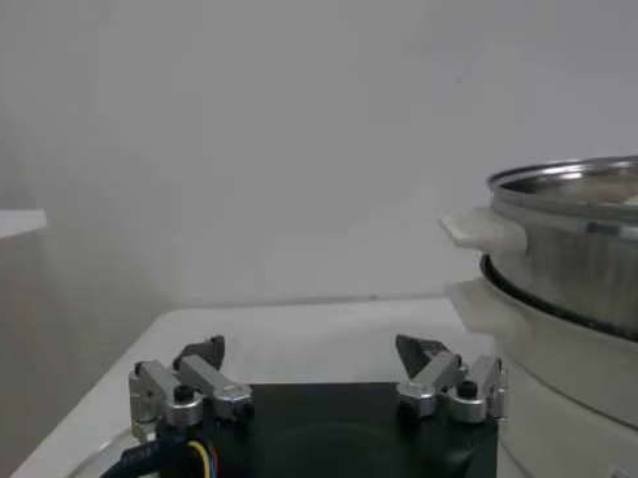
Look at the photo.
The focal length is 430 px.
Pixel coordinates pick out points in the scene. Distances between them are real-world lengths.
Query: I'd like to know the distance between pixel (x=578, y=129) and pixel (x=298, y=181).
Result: 404 mm
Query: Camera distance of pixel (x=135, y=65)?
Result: 609 mm
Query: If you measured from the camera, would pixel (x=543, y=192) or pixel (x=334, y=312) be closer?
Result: pixel (x=543, y=192)
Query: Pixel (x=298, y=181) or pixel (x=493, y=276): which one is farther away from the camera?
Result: pixel (x=298, y=181)
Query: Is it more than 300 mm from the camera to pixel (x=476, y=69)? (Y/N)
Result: Y
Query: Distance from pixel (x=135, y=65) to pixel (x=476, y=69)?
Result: 486 mm
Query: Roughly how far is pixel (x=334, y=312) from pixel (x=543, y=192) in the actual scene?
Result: 343 mm
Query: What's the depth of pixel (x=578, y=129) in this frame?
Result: 624 mm
